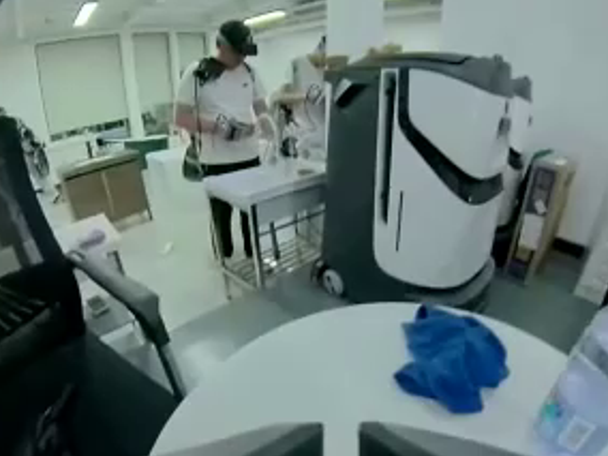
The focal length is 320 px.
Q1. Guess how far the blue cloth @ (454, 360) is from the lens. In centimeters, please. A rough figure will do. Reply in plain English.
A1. The estimated depth of the blue cloth @ (454, 360) from the camera is 30 cm.

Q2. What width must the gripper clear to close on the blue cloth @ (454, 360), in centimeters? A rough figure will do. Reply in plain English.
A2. Side to side, the width of the blue cloth @ (454, 360) is about 11 cm.

